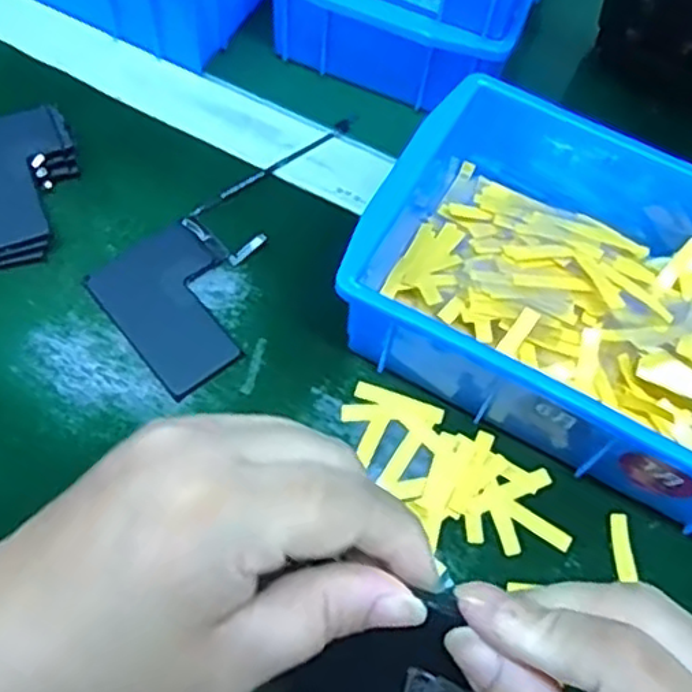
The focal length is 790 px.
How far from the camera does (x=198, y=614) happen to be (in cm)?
17.4

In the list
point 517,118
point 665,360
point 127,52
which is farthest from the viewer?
point 127,52

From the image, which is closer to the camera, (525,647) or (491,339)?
(525,647)

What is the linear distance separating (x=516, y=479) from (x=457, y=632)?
14.0 centimetres

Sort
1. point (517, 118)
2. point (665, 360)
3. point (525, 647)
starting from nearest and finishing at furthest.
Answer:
point (525, 647)
point (665, 360)
point (517, 118)

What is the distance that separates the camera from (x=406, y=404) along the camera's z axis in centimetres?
35.0

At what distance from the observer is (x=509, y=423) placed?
1.146 feet

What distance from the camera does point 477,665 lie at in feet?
0.666

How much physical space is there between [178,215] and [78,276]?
0.185ft

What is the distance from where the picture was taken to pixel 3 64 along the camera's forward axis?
1.389ft

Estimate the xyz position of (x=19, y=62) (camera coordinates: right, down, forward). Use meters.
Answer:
(-0.180, -0.157, 0.425)

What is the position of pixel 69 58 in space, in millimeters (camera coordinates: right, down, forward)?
(-155, -161, 433)

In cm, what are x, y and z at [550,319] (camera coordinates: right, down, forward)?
(8.9, -1.2, 34.4)

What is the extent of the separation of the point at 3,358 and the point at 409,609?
0.227 metres

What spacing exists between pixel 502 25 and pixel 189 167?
168 mm

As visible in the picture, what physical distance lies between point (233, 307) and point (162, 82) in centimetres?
15.3

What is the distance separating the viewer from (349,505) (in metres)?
0.187

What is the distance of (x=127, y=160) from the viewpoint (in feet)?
1.323

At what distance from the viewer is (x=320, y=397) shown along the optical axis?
0.348m

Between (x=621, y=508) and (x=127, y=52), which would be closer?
(x=621, y=508)

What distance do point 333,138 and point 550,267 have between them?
0.449 ft

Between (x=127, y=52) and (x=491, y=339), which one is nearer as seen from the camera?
(x=491, y=339)

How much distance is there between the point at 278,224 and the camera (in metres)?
0.385
